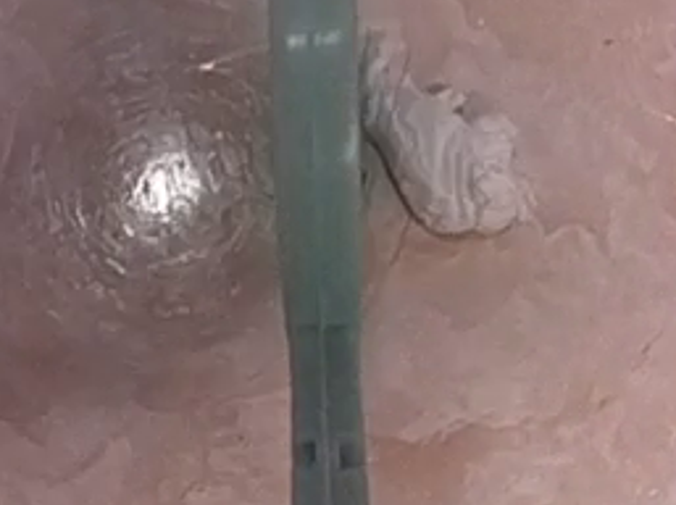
[request] What distance is point <385, 282> from the camera at?
A) 35.0 centimeters
B) 23.1 centimeters
[reply] B) 23.1 centimeters
[request] how far between point <501, 216> and point <219, 290>
A) 7.2 centimeters
B) 14.2 centimeters
[reply] A) 7.2 centimeters
[request] Let me know the depth of point <458, 209>.
A) 39.5 centimeters
B) 68.6 centimeters
C) 22.7 centimeters
[reply] C) 22.7 centimeters
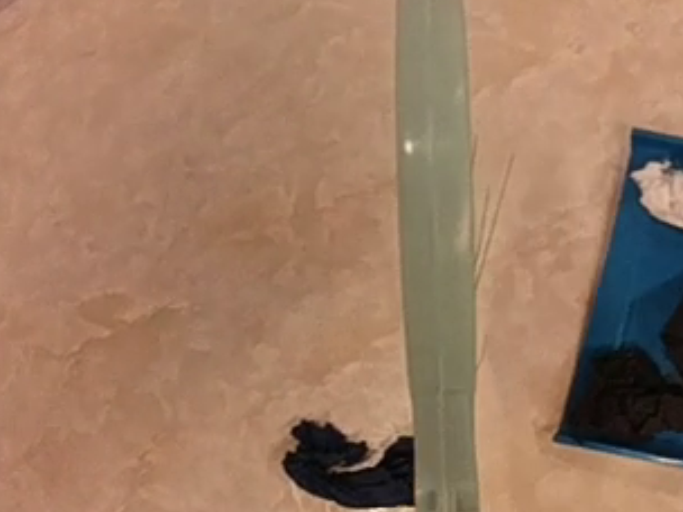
[request] What distance is point <135, 28> from the camera at?
A) 80.5 centimeters
B) 18.5 centimeters
C) 38.6 centimeters
[reply] C) 38.6 centimeters
[request] how far between point <131, 275> and point <306, 434>
A) 3.5 centimeters
B) 6.2 centimeters
C) 10.8 centimeters
D) 18.8 centimeters
[reply] C) 10.8 centimeters
[request] Let me know the depth of point <131, 275>.
A) 75.0 centimeters
B) 34.1 centimeters
C) 164.7 centimeters
[reply] B) 34.1 centimeters
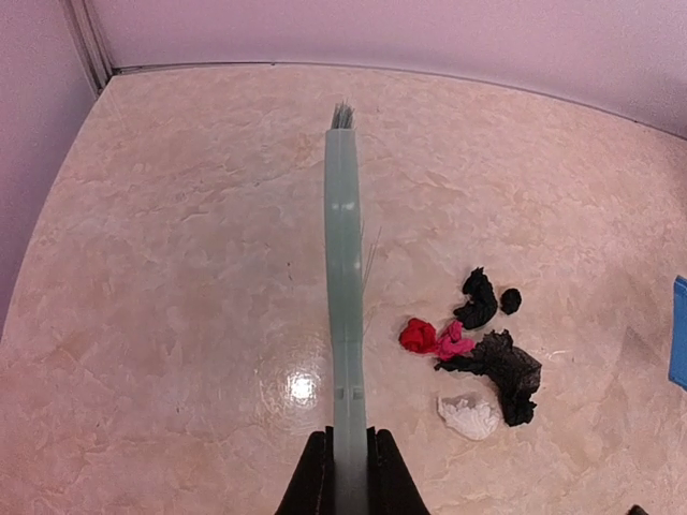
[request] What distance is point <570, 111> from the camera at?
A) 215.6 centimeters
B) 49.9 centimeters
C) 448.1 centimeters
D) 103.8 centimeters
[reply] B) 49.9 centimeters
[request] how far between point <127, 500> and point <570, 111>
A) 143.8 centimeters
B) 37.2 centimeters
C) 73.2 centimeters
[reply] C) 73.2 centimeters
[request] Let me know the depth of point <101, 81>.
A) 101.1 centimeters
B) 46.0 centimeters
[reply] B) 46.0 centimeters
